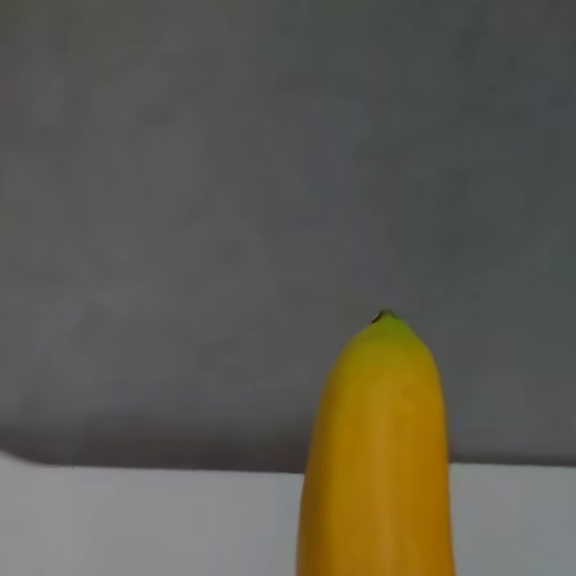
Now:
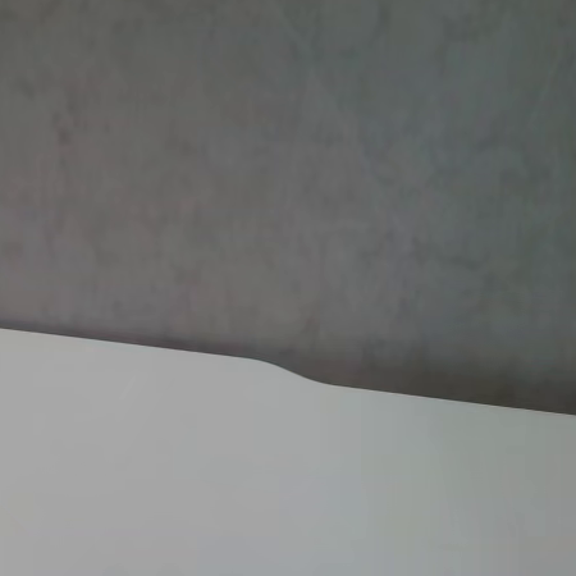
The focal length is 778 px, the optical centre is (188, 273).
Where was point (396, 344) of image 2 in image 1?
[119, 409]
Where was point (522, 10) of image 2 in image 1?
[197, 93]
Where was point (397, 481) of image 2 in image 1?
[102, 558]
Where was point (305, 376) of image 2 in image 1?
[32, 447]
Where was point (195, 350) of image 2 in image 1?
out of view
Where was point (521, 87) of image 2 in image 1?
[205, 164]
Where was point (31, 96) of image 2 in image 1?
out of view
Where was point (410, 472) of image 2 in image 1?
[117, 546]
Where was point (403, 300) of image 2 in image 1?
[121, 366]
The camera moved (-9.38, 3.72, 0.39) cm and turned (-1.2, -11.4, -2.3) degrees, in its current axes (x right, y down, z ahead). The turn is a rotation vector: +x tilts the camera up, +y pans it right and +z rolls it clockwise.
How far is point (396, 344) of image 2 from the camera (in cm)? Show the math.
In image 1: (119, 409)
Lens distortion: small
Corrected for the turn = (119, 409) rotated by (1.2, 11.4, 2.3) degrees = (269, 393)
Disparity in x = 269 - 396 = -127 px
Pixels from centre = 269 - 188 = 81 px
Depth = (focal length * move right - pixels from centre * move ahead) / disparity = (778 * (-9.38) - 81 * 0.39) / (-127) = (-7297.64 - 31.59) / (-127) = -7329.23 / (-127) = 57.7 cm
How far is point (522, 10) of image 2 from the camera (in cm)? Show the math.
In image 1: (197, 93)
Lens distortion: small
Corrected for the turn = (197, 93) rotated by (1.2, 11.4, 2.3) degrees = (363, 75)
Disparity in x = 363 - 522 = -159 px
Pixels from centre = 363 - 188 = 175 px
Depth = (focal length * move right - pixels from centre * move ahead) / disparity = (778 * (-9.38) - 175 * 0.39) / (-159) = (-7297.64 - 68.25) / (-159) = -7365.89 / (-159) = 46.3 cm
